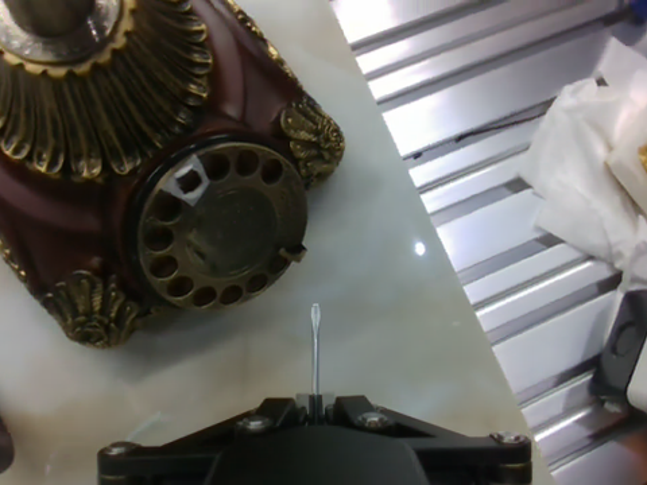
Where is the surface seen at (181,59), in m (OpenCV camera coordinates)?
(-0.060, -0.076, 0.255)

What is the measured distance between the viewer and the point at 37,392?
0.333 meters

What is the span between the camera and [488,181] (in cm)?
38.6

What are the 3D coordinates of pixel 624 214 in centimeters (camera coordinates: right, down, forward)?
(18.8, -1.7, 38.0)

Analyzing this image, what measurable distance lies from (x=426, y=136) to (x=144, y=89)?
0.199 meters

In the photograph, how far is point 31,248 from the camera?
292 millimetres

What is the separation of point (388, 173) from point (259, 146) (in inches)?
5.21

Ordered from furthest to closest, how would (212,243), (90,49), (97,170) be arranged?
(212,243)
(97,170)
(90,49)

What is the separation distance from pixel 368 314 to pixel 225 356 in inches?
3.41

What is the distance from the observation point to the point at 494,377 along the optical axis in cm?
36.6

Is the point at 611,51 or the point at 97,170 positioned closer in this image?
the point at 97,170

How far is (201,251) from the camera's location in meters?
0.268

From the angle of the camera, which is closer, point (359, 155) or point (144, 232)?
point (144, 232)

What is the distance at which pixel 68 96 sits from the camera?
22.4 cm

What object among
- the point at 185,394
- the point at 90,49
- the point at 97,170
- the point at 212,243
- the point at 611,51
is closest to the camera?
the point at 90,49

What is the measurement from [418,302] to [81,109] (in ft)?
0.720

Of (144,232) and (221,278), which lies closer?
(144,232)

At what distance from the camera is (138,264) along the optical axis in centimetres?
25.9

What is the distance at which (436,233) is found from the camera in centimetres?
37.6

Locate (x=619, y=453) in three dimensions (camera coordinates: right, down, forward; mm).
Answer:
(179, 128, 372)

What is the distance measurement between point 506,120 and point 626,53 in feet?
0.329

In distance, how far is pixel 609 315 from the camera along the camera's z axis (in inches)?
15.08

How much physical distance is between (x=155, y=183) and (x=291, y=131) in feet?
0.292
